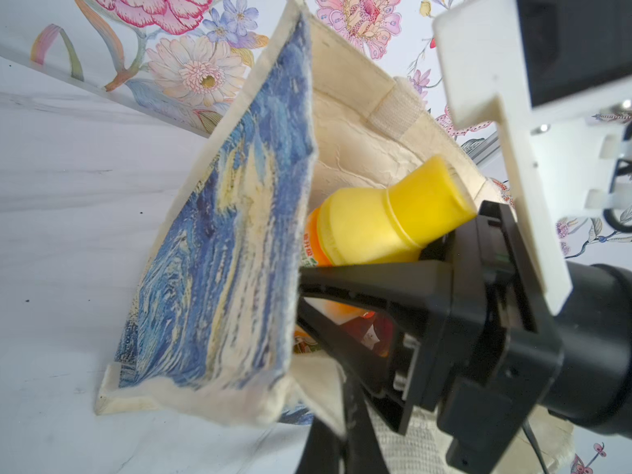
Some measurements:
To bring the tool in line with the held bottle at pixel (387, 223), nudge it right.
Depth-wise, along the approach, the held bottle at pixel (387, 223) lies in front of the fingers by 4 centimeters.
